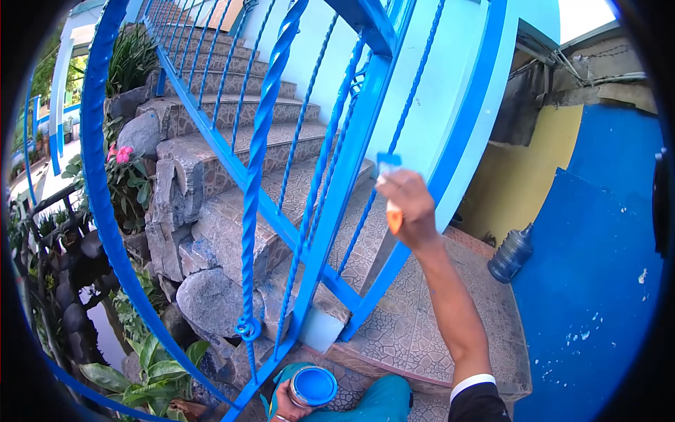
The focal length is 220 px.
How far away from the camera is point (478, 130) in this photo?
1.333 meters

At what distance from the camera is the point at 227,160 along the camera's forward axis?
0.604 m

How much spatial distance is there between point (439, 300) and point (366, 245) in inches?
26.86

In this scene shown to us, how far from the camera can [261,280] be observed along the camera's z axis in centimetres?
64.7

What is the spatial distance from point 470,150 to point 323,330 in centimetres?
154.3

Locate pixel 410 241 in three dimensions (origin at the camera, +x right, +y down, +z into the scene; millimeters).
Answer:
(114, 60, 333)

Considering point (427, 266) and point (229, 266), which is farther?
point (229, 266)

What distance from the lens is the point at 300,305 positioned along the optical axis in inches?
23.21

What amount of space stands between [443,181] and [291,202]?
59.9cm

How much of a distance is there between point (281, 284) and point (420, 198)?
21.67 inches

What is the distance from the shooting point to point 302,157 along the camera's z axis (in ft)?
4.148

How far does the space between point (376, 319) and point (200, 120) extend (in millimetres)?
1042

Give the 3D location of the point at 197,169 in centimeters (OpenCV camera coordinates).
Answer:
(-46.6, -11.5, 59.0)

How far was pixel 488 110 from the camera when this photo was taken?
126.0cm

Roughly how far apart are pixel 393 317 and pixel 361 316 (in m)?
0.336

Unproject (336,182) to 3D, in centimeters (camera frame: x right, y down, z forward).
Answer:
(-0.7, -4.2, 41.5)

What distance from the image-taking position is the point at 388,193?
33.4 cm

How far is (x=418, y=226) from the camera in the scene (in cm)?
31.6

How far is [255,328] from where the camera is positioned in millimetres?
291
